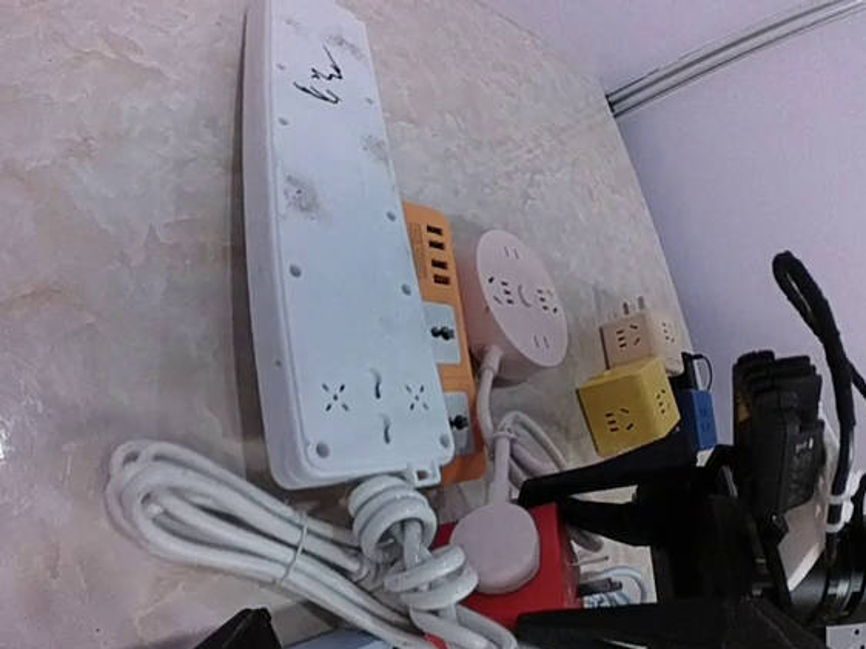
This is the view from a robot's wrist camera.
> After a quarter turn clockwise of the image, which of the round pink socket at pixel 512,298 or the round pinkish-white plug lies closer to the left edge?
the round pinkish-white plug
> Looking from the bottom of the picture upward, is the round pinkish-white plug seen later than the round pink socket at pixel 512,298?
no
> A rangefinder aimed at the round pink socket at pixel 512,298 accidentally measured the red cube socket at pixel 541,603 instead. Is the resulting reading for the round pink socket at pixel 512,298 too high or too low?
too low
